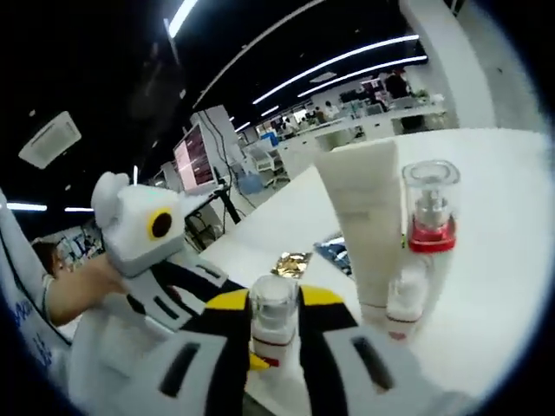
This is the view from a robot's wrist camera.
### What's the depth of the spot at 367,88 in this frame (millimeters)? Digits only.
3331

### The spot at 197,195 further away than the spot at 323,287?
yep

### Depth ordering question: the spot at 386,165 in front of the spot at 272,145 relative to the camera?
yep

